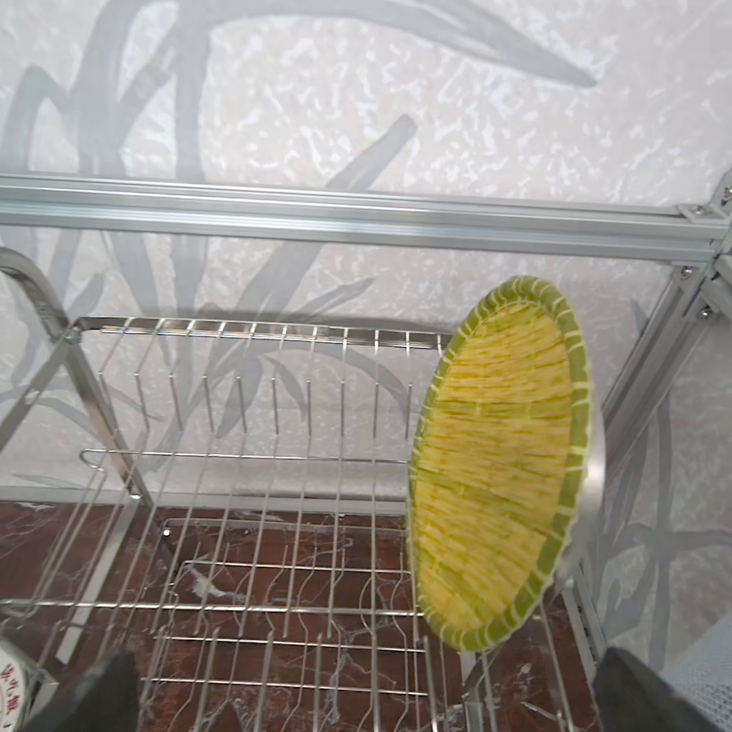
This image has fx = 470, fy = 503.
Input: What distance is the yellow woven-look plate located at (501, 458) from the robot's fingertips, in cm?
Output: Around 17.0 cm
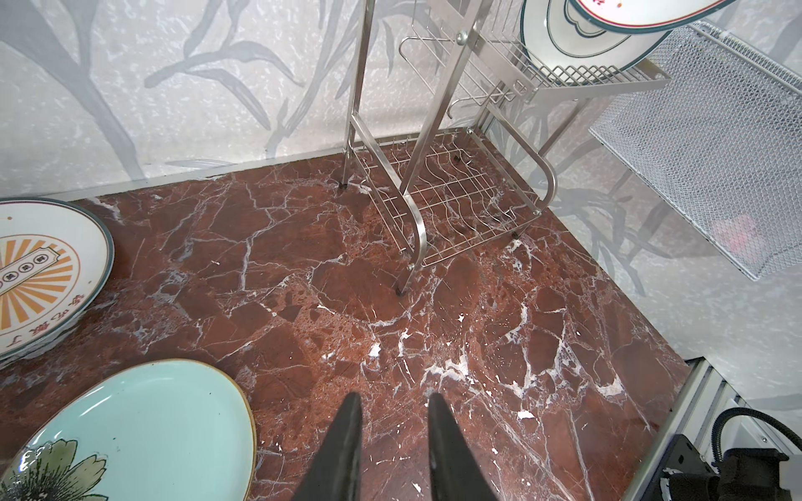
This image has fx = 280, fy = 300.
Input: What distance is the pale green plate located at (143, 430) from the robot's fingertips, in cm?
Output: Around 34.7 cm
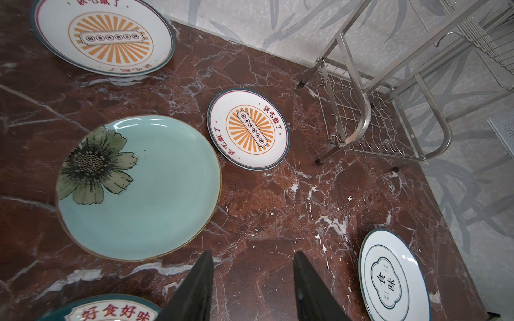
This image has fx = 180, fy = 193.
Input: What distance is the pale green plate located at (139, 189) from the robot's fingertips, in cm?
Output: Around 23.3 cm
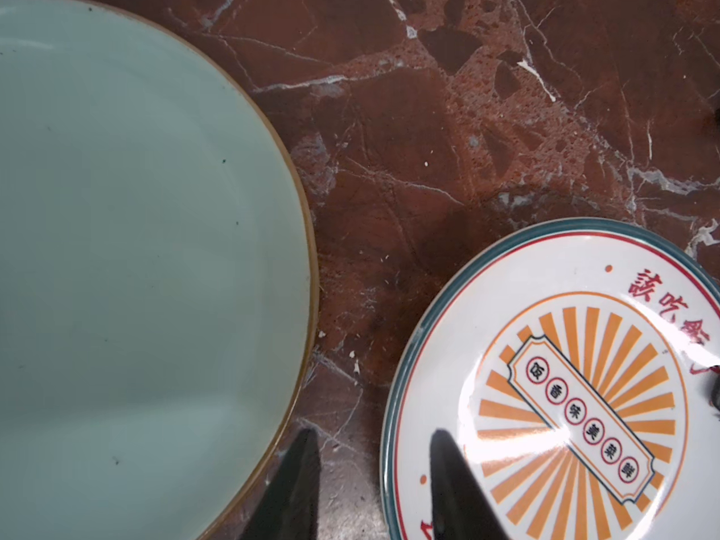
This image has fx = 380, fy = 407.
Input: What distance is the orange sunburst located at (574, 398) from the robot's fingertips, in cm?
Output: Around 12.0 cm
